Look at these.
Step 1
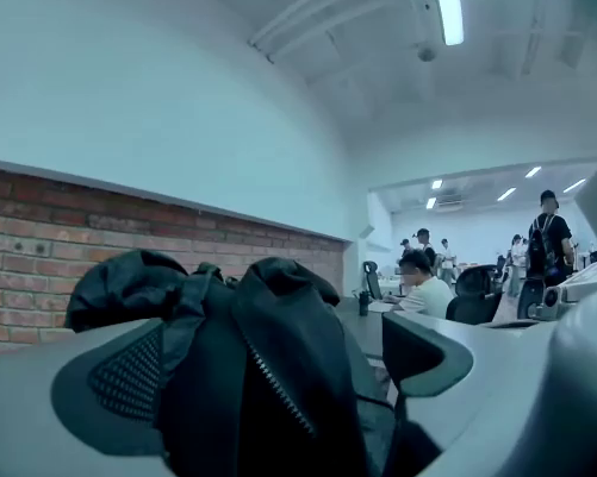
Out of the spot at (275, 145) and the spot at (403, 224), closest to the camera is the spot at (275, 145).
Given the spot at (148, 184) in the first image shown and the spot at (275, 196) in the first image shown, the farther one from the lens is the spot at (275, 196) in the first image shown.
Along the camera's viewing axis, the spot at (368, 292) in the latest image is 137 centimeters out.
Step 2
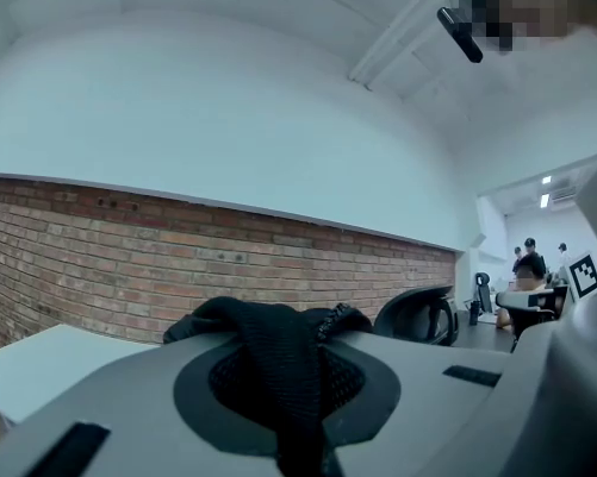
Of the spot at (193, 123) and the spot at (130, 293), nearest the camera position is the spot at (130, 293).
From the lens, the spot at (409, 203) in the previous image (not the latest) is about 524 centimeters away.
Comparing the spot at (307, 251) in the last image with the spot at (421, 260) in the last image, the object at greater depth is the spot at (421, 260) in the last image.
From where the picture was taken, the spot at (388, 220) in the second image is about 116 centimeters away.
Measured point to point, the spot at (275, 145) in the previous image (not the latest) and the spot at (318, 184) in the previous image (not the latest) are 59 centimeters apart.
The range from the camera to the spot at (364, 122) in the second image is 118 centimeters.
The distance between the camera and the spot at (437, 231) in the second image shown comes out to 149 centimeters.
